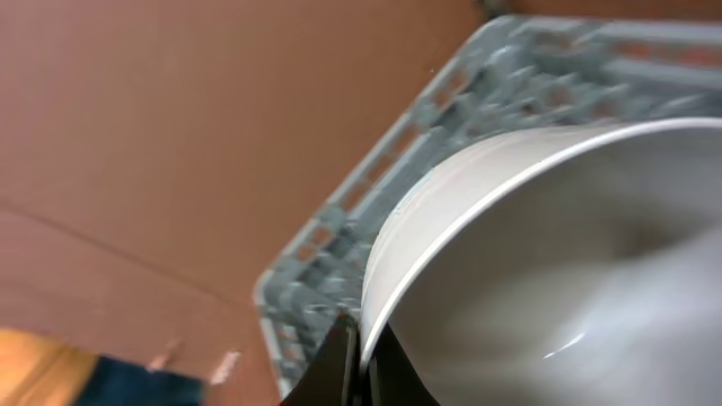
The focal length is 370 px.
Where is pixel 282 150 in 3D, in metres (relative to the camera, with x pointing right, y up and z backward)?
(-0.118, 0.079, -0.546)

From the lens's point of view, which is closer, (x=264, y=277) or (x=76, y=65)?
(x=76, y=65)

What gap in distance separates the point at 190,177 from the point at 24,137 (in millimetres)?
174

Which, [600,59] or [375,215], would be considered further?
[375,215]

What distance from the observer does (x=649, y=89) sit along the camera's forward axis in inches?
13.63

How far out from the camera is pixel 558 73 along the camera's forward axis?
427mm

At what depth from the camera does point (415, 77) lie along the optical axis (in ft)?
1.986

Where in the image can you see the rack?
(327,244)

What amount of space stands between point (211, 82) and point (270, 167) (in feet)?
0.457

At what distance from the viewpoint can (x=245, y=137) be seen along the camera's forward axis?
0.514m

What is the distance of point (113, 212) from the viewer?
47.0 centimetres

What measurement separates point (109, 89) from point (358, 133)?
33.5cm

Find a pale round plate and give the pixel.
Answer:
[542, 259]

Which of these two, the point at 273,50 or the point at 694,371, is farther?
the point at 273,50

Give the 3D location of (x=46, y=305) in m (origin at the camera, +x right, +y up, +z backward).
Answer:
(-0.409, -0.131, -0.470)

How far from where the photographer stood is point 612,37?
352mm

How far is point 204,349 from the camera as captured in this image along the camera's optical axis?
600 mm

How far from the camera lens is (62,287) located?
1.546 ft

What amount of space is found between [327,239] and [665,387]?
43.1 centimetres
